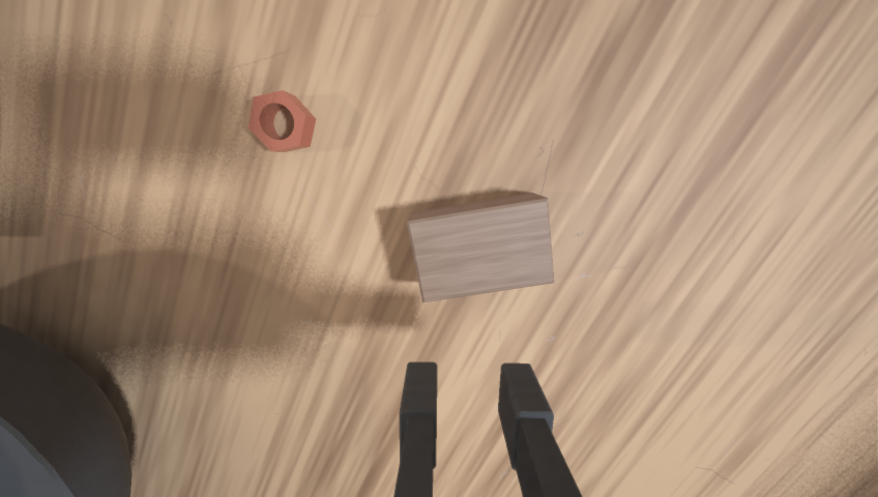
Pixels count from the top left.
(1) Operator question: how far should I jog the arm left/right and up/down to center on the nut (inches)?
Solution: left 2.9 inches, then up 3.3 inches
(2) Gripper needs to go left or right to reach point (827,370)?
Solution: right
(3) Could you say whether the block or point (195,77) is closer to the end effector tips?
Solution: the block
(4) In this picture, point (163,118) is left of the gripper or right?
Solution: left
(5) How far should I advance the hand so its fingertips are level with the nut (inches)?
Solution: 1.7 inches
